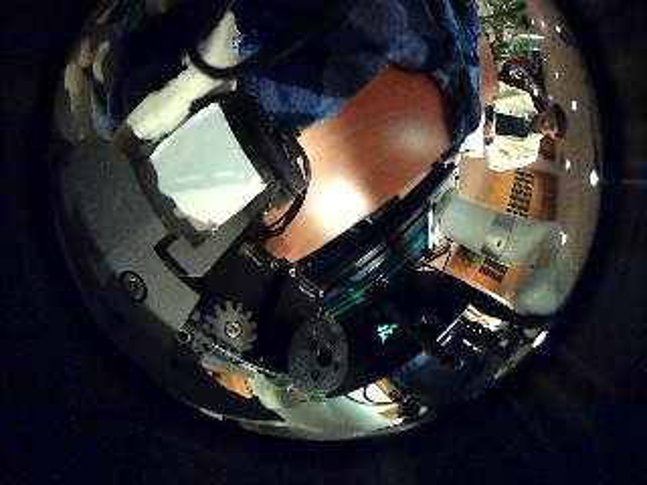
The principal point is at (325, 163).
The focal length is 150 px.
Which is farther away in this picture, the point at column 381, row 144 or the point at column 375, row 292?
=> the point at column 375, row 292
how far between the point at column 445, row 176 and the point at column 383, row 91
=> 27.3 centimetres
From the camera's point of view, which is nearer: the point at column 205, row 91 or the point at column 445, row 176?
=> the point at column 205, row 91
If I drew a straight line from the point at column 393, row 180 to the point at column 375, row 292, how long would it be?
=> 28.8 centimetres
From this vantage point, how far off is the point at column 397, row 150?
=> 11.7 centimetres
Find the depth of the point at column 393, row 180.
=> 12.2 centimetres
